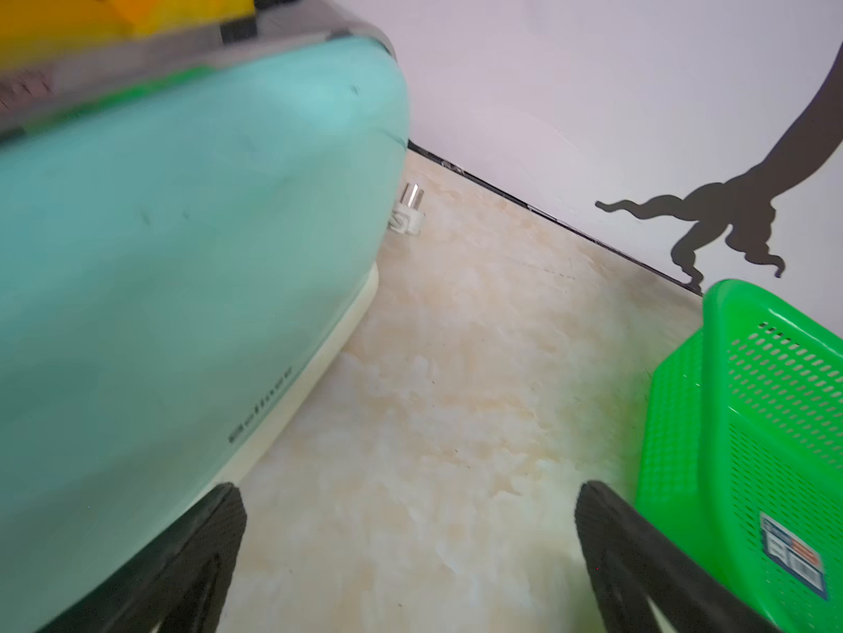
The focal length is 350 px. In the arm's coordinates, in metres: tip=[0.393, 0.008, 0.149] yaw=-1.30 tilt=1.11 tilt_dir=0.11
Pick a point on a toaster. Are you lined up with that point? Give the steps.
Toaster: at (115, 275)
Where the gripper would land if lowered vertically: (330, 540)
Offset right in the image ≈ -0.076 m
Offset up in the image ≈ 0.039 m
Image right, in the arm's axes = (cos(yaw), sin(yaw)) = (cos(-1.30), sin(-1.30)) = (0.267, -0.964)
Image up, in the arm's axes = (-sin(yaw), cos(yaw)) = (0.964, 0.267)
Move = offset right × image right + offset up × image up = -0.076 × (0.267, -0.964) + 0.039 × (0.964, 0.267) = (0.017, 0.084) m
Goal = tip + move = (0.393, 0.008) + (0.017, 0.084) = (0.410, 0.092) m
Length of the move = √(0.017² + 0.084²) = 0.086 m
Lined up (within 0.02 m)? 0.086 ≥ 0.02, so no
